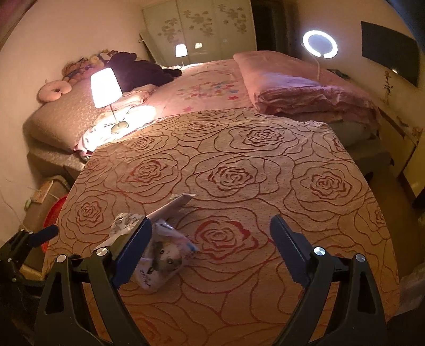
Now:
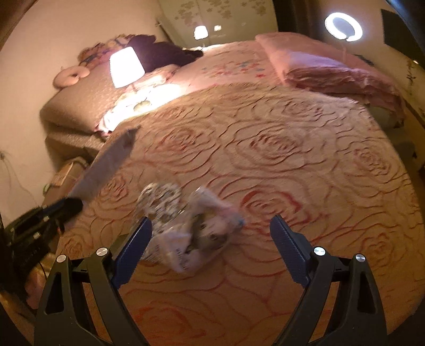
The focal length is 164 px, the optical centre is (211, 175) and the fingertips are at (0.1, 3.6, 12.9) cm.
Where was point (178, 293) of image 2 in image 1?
[147, 305]
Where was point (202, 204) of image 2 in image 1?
[161, 234]
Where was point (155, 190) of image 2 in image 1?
[125, 219]
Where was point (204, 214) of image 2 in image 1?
[162, 242]
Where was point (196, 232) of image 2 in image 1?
[156, 257]
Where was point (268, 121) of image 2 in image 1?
[228, 152]
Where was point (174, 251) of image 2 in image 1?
[139, 271]
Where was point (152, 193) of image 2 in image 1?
[122, 222]
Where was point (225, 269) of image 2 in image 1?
[182, 286]
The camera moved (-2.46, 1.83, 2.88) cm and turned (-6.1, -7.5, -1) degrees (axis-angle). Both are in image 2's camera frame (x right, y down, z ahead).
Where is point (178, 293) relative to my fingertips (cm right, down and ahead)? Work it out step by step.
In image 1: (147, 305)
Lens distortion: too large to triangulate
Depth ≈ 12.3 cm
Right of the camera ≈ -3.1 cm
Down from the camera ≈ 11.2 cm
From the fingertips = (right, down, depth) - fingertips = (-3.1, 11.2, 12.3) - (0.1, 3.6, 12.9) = (-3.2, 7.6, -0.6) cm
Between the fingers? no
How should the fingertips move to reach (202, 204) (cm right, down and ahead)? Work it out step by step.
In image 1: (161, 234)
Lens distortion: too large to triangulate
Depth ≈ 14.2 cm
Right of the camera = (x - centre x) · depth / focal length = (202 - 211) · 14.2 / 164 = -0.8 cm
Down from the camera = (y - centre y) · depth / focal length = (204 - 175) · 14.2 / 164 = 2.5 cm
From the fingertips = (right, down, depth) - fingertips = (-0.8, 2.5, 14.2) - (0.1, 3.6, 12.9) = (-0.9, -1.1, 1.3) cm
Between the fingers? no
